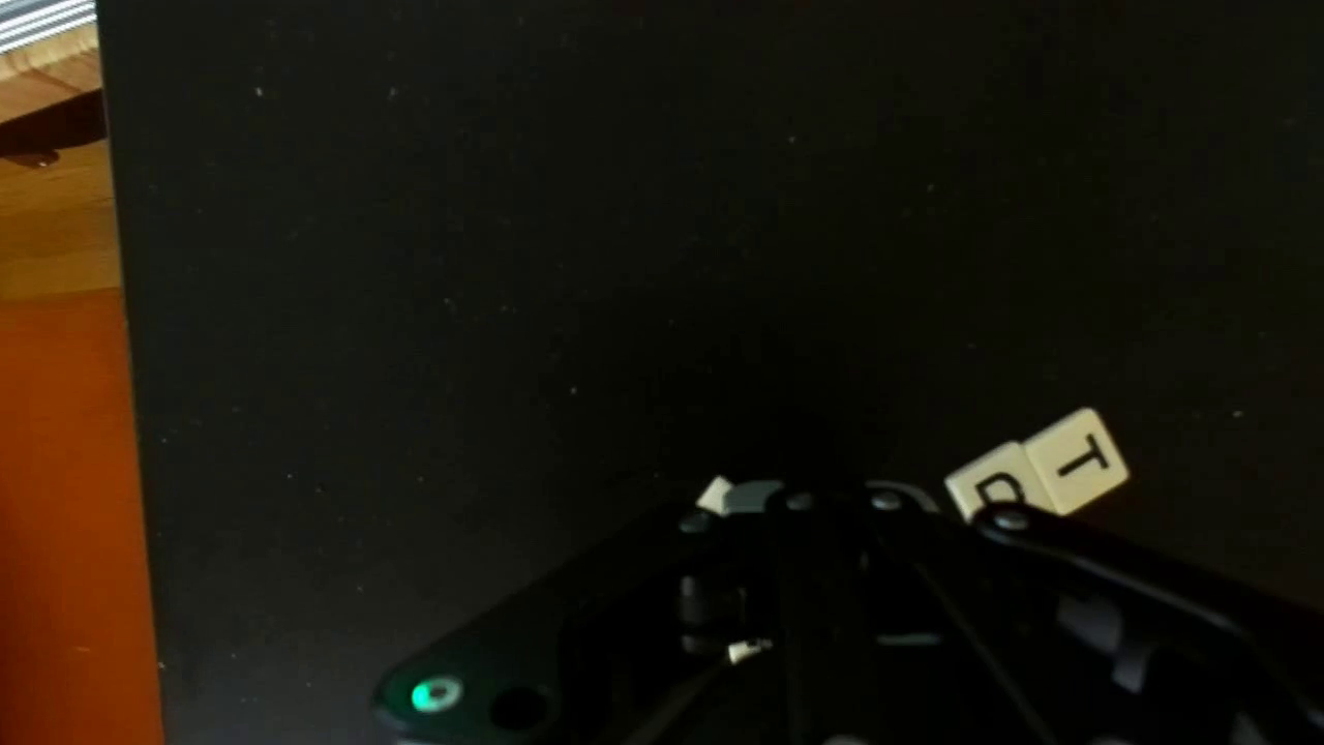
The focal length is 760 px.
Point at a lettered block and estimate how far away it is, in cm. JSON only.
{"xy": [1073, 453], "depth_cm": 17.7}
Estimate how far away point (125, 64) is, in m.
0.163
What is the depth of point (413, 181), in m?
0.168
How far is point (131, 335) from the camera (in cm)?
16.7
